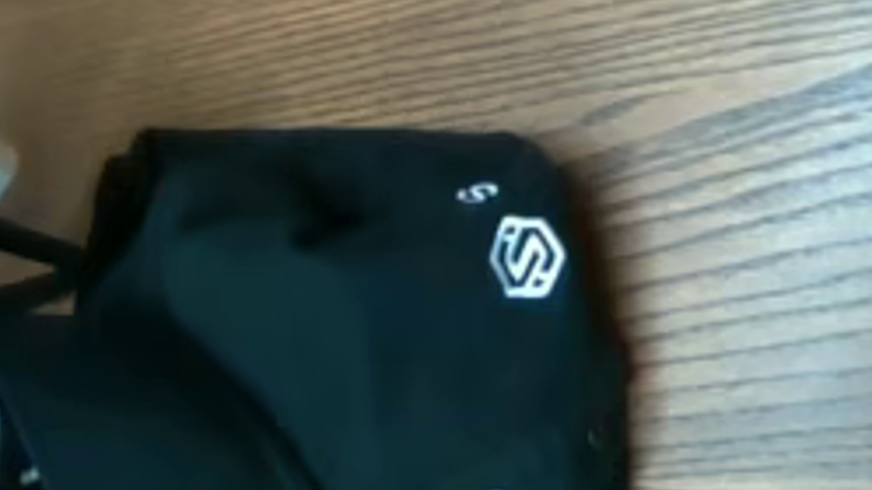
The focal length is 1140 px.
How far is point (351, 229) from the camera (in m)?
0.34
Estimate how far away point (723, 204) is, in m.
0.35
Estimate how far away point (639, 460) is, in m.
0.36
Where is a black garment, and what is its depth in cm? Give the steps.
Pixel: (316, 404)
Edge pixels: (36, 462), (625, 462)
Apparent span = 625 - 36 = 589 px
Real span ≈ 16.7 cm
Distance = focal length × real span / apparent span = 1140 × 16.7 / 589 = 32.3 cm
